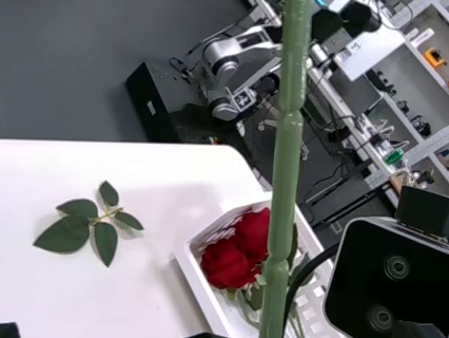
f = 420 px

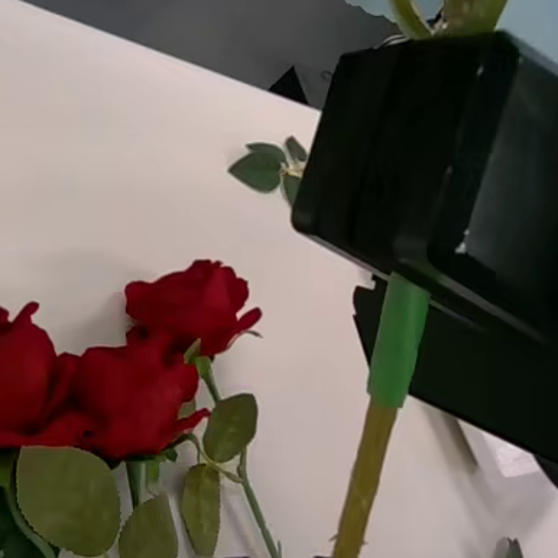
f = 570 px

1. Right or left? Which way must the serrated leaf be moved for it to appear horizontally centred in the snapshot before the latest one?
right
